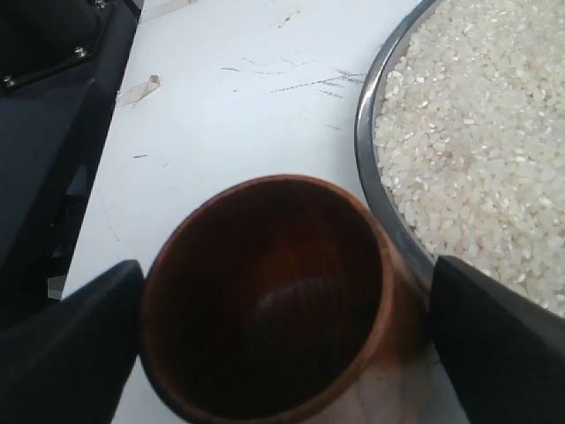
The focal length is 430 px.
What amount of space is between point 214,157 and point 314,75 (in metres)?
0.080

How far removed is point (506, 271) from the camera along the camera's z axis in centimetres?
13.7

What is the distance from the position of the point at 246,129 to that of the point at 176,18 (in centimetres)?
16.8

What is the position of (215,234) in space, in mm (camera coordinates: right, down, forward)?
(-21, 13, 137)

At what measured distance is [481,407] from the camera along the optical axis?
0.092 metres

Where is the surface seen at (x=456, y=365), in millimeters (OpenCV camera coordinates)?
(40, 40, 101)

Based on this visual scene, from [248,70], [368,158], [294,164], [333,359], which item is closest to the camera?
[333,359]

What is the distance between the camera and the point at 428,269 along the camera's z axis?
0.141 meters

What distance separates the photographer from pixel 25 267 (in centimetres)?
26.3

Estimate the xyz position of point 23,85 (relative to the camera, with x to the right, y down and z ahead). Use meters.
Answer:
(-0.210, -0.088, 0.357)

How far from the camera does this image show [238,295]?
14.8 cm

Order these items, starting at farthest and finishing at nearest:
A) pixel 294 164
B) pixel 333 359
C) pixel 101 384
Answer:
pixel 294 164, pixel 333 359, pixel 101 384

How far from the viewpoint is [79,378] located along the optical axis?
84 millimetres

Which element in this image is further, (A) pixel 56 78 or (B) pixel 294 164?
(A) pixel 56 78

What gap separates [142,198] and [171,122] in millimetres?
61

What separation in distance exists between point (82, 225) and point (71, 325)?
0.203 m

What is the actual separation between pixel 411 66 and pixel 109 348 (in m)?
0.166

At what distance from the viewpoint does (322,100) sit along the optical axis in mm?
257

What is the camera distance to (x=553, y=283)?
13.1cm

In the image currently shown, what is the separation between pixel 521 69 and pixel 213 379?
0.174 metres

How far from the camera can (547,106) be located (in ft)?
0.578

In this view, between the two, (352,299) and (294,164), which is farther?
(294,164)

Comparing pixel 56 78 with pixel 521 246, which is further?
pixel 56 78
